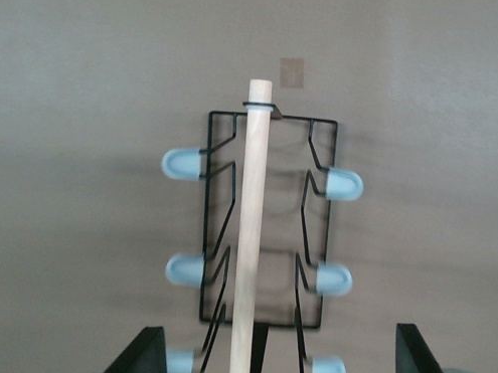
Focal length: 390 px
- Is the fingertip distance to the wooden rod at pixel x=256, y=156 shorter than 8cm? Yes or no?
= no
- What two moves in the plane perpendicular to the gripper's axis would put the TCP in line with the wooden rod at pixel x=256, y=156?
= left: 2.0cm, up: 7.3cm
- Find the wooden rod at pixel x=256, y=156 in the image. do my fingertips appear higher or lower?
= lower
